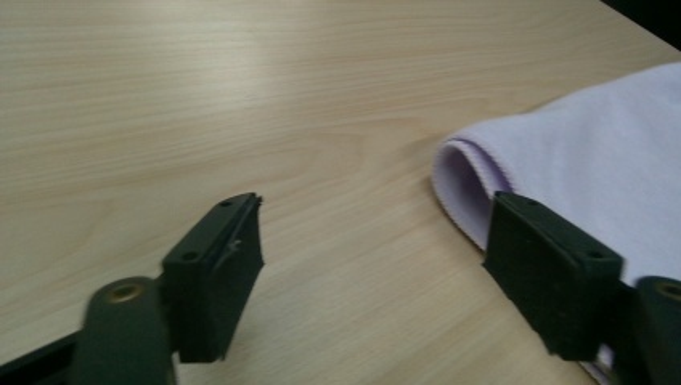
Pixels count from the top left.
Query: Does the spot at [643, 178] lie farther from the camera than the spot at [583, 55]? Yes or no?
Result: No
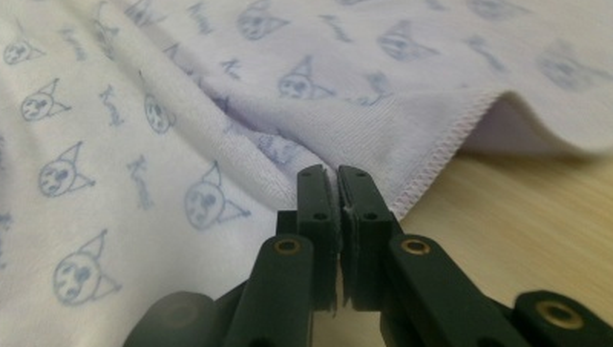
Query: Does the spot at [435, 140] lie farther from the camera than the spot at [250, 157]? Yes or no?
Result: No
